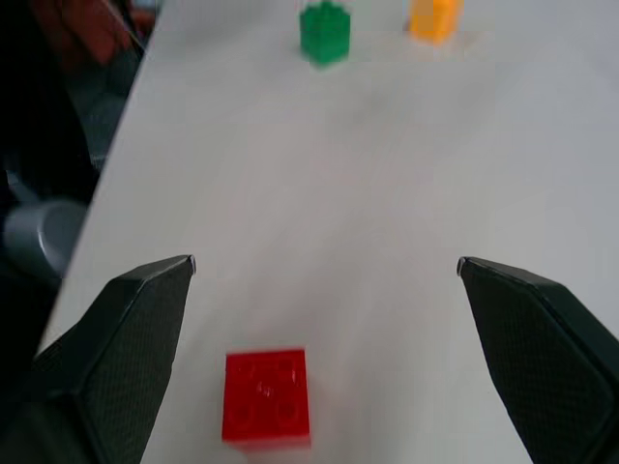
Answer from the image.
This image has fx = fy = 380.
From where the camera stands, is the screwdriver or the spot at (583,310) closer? No screwdriver in view
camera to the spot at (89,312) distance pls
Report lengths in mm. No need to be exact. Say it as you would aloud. Sixty-five millimetres
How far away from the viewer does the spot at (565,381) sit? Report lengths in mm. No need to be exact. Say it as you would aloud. Sixty-two millimetres
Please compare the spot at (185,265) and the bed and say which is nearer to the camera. Not in the image
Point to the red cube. (266,396)
